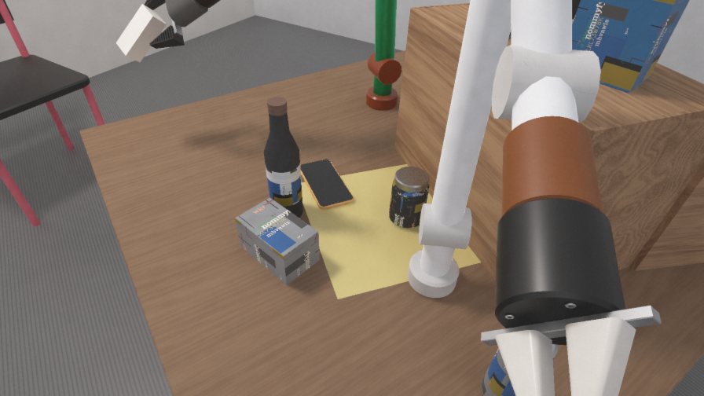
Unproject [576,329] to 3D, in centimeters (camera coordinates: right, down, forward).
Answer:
(11.0, 6.4, 20.2)

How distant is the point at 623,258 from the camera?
2.225 ft

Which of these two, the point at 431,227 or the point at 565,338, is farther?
the point at 431,227

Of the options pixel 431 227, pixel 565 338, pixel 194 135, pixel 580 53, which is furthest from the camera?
pixel 194 135

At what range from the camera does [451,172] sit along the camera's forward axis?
0.520 m

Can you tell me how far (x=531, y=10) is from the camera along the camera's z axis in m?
0.325

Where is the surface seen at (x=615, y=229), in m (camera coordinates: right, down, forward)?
(0.386, 0.045, 0.604)

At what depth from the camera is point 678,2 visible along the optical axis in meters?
0.460

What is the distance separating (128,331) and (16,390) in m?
0.295

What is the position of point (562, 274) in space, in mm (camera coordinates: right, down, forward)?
(105, 38, 205)

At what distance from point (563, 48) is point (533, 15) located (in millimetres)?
35

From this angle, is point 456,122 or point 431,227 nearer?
point 456,122

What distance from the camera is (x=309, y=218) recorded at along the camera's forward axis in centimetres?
77.9

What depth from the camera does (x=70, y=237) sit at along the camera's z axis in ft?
5.130

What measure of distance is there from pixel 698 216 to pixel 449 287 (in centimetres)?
39.2

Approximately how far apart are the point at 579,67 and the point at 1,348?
1606mm

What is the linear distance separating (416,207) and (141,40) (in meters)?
0.626

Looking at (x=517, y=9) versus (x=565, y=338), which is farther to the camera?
(x=517, y=9)

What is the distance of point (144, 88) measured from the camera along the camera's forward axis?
2515mm

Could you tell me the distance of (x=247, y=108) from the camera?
1095 mm

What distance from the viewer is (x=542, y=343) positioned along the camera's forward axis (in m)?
0.218

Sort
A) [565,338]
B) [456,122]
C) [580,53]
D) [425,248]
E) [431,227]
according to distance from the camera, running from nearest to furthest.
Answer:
[565,338]
[580,53]
[456,122]
[431,227]
[425,248]

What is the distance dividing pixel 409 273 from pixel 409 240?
98 mm
